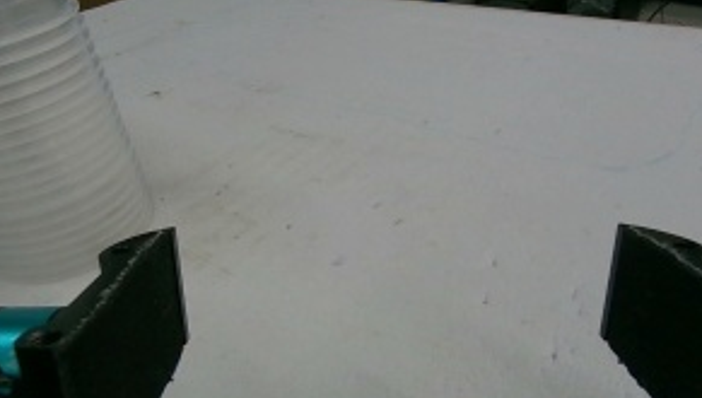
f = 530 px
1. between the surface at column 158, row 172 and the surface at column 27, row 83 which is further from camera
The surface at column 158, row 172.
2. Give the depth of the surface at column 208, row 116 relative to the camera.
313 mm.
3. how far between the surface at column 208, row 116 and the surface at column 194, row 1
302 mm.
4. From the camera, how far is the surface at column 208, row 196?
239 mm.
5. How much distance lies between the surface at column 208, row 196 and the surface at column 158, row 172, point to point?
40 mm.
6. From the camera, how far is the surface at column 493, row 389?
147 mm.
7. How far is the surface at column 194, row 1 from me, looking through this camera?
557 mm.
